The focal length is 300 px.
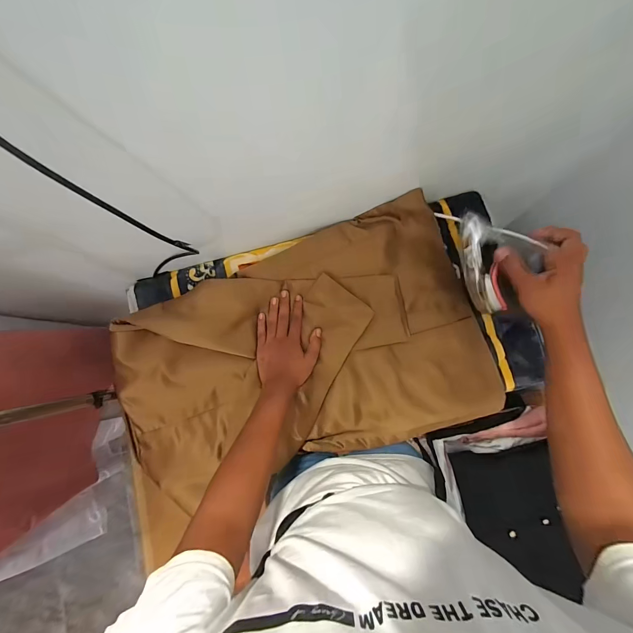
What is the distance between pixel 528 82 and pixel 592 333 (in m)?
0.533

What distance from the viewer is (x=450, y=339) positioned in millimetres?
607

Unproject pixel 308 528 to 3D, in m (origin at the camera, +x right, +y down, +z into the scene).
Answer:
(-0.009, 0.252, 0.362)

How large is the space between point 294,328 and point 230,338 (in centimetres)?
13.1

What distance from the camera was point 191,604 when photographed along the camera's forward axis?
268 mm

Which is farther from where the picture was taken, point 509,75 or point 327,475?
point 509,75

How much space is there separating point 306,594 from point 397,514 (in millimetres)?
139

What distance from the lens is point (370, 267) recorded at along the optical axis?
0.636 meters

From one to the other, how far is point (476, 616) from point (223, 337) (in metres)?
0.530

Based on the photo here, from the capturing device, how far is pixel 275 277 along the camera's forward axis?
0.639 meters

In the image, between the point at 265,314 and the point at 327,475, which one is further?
the point at 265,314

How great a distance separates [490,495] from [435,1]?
124.0 centimetres

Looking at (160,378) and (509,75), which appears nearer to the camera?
(160,378)

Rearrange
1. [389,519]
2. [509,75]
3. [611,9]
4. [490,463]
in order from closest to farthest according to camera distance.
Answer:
[389,519]
[611,9]
[509,75]
[490,463]

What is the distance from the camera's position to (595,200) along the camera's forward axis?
0.564 metres

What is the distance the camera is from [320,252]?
63.2 centimetres

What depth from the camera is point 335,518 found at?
36.1 cm

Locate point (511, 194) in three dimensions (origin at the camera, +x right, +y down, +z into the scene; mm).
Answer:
(466, -291, 728)

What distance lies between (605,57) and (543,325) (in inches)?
19.18

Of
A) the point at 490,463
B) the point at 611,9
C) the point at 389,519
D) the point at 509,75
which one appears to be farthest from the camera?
the point at 490,463

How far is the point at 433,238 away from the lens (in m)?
0.612

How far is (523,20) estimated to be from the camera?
617 mm

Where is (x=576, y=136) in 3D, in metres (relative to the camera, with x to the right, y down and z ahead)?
(0.495, -0.343, 0.581)
